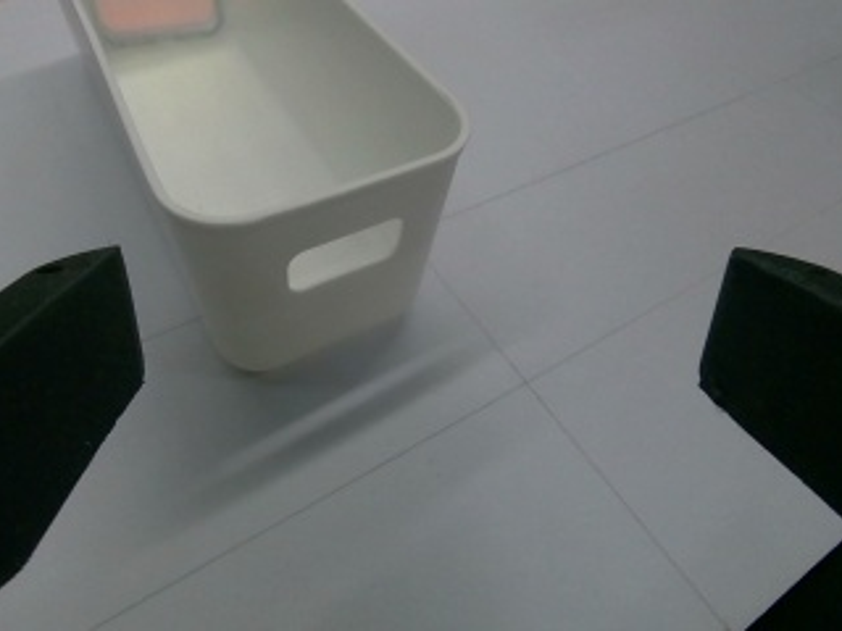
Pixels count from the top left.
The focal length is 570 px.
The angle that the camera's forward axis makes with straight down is 36°.
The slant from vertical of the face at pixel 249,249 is 5°.
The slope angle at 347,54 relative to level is 90°.
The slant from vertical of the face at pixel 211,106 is 88°.
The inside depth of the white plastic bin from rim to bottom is 0.092 m.
